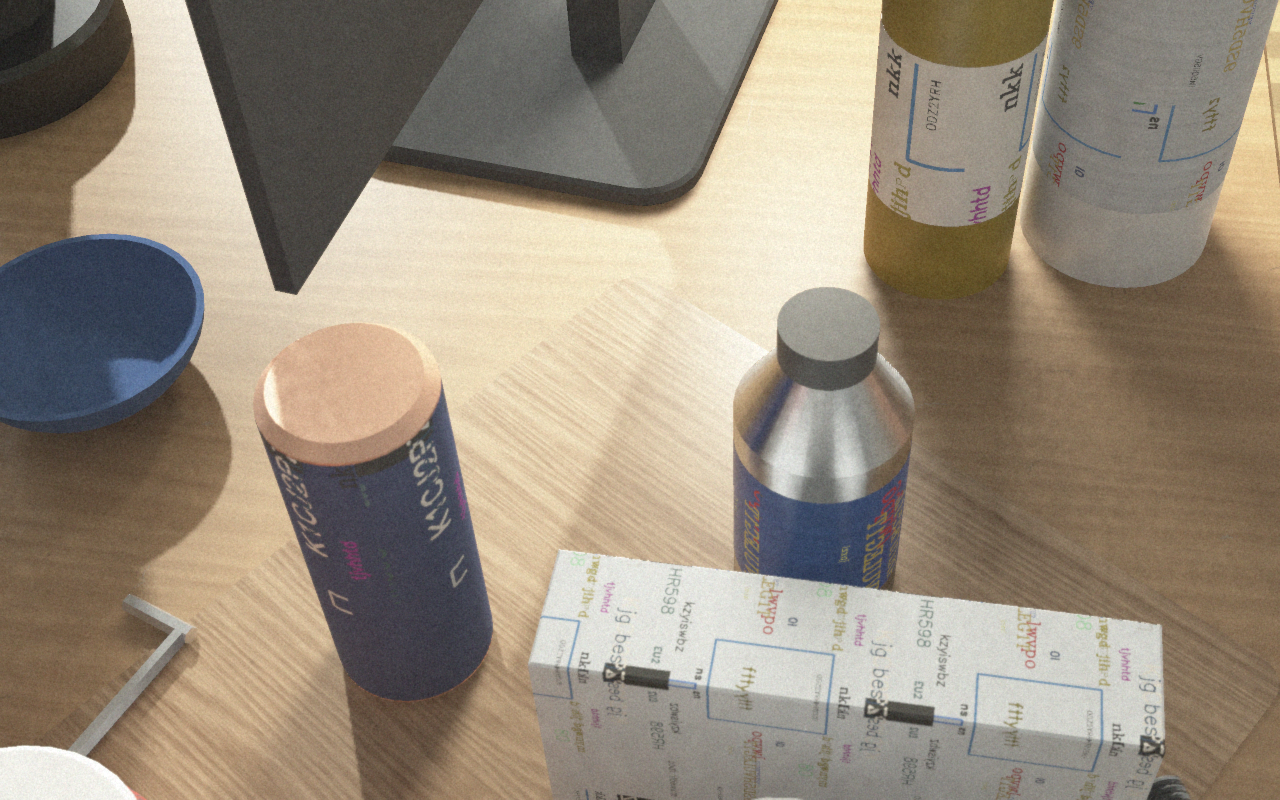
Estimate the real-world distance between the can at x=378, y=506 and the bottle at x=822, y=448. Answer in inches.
5.2 inches.
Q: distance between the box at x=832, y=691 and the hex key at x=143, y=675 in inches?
9.7 inches.
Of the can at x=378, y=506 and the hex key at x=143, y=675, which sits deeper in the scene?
The hex key.
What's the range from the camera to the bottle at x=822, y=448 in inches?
18.8 inches.
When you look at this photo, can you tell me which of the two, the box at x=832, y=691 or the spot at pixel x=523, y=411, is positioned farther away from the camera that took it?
The spot at pixel x=523, y=411.
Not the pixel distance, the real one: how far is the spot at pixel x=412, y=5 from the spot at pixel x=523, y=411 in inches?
6.1 inches.
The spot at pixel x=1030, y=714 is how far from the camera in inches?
16.5 inches.
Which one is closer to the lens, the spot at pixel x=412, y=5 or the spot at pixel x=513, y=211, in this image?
The spot at pixel x=412, y=5.
